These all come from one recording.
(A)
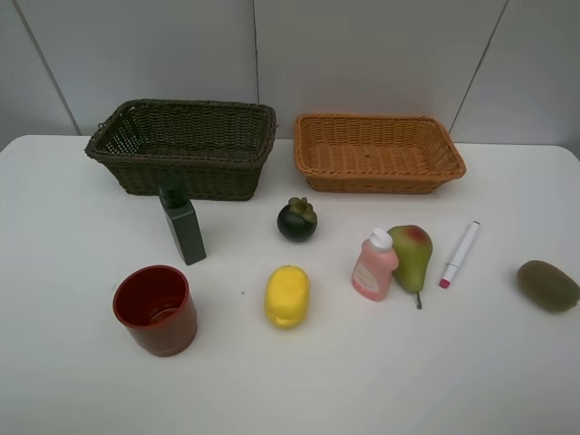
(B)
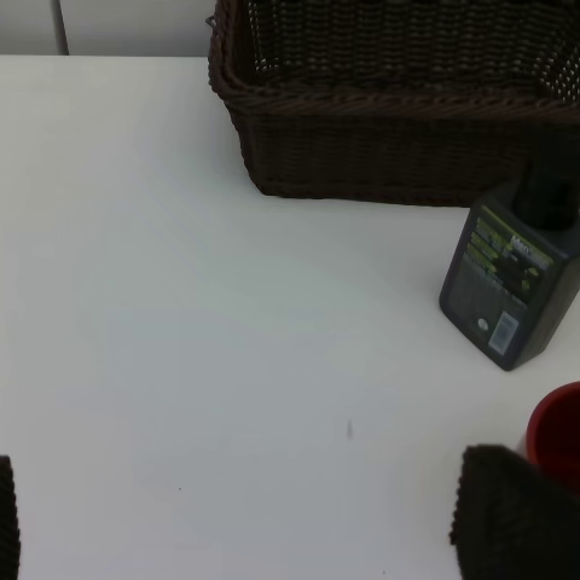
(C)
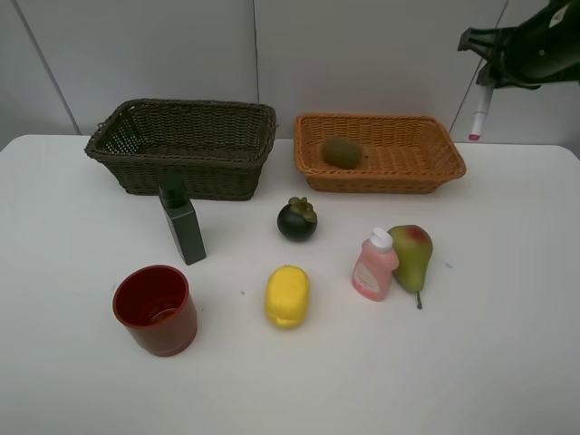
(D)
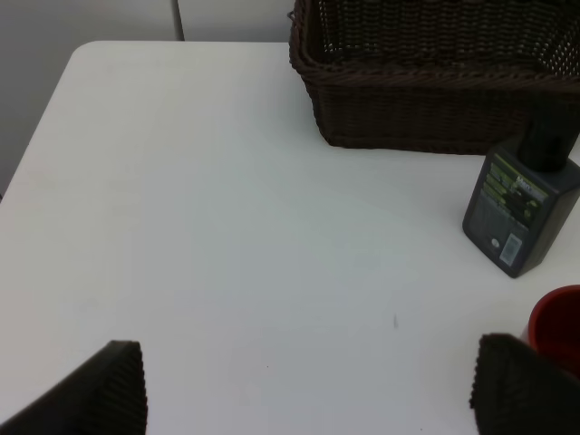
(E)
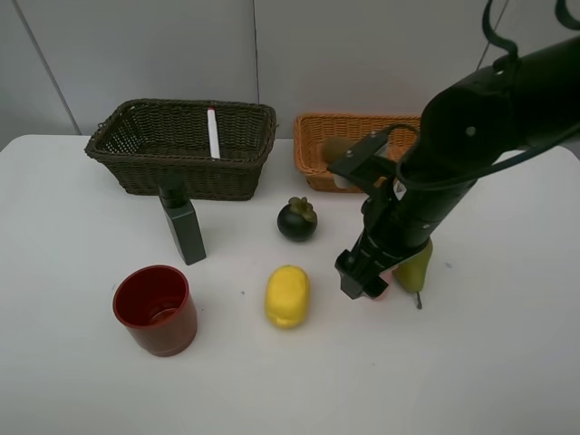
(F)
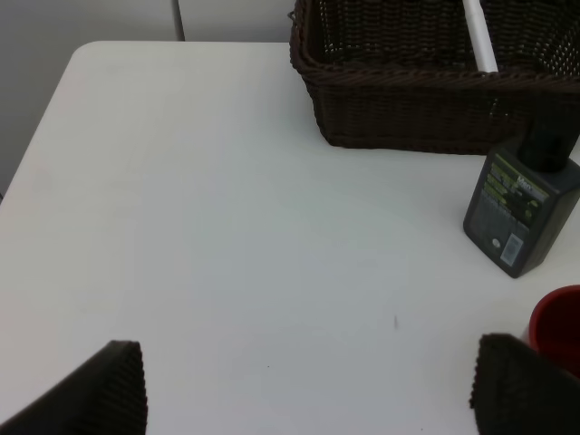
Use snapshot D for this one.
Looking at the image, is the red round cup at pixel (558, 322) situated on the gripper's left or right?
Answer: right
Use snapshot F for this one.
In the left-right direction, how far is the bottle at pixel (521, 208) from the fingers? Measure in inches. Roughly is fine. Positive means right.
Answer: 7
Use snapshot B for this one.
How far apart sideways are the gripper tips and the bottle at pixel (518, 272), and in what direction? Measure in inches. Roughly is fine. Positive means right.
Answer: 6
